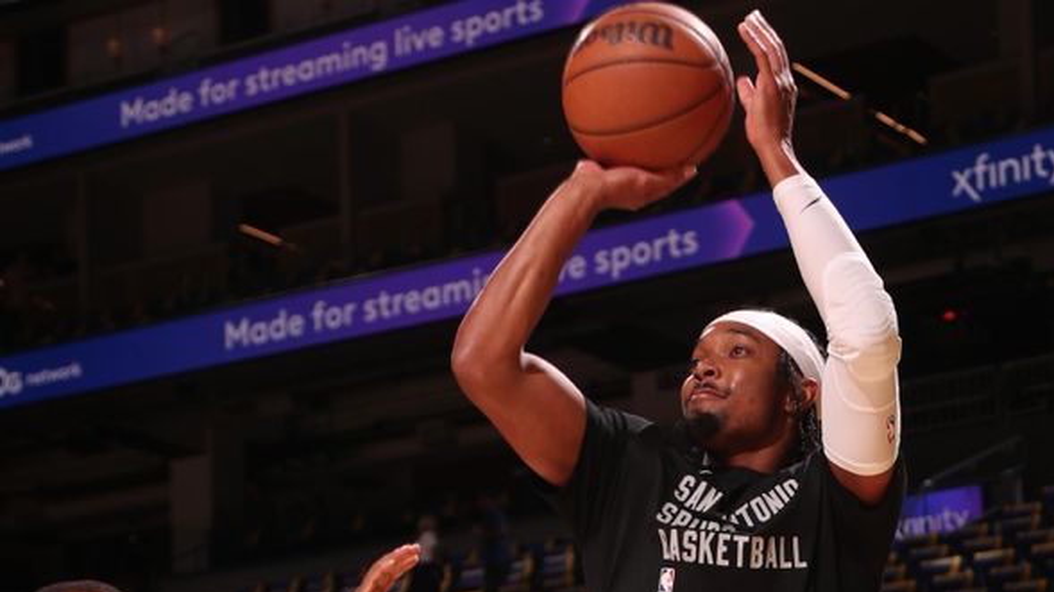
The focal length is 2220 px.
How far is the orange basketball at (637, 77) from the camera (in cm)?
360.9
